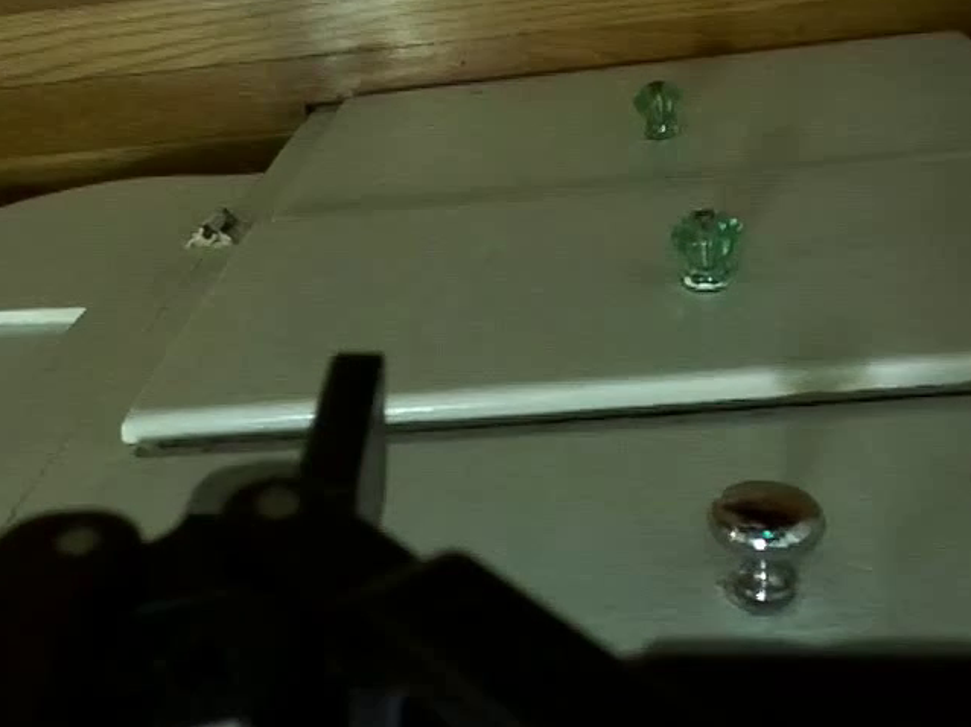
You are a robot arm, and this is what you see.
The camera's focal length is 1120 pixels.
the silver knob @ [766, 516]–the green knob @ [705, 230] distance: 18.1 cm
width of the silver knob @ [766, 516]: 2.5 cm
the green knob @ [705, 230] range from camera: 45.8 cm
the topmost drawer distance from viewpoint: 67.3 cm
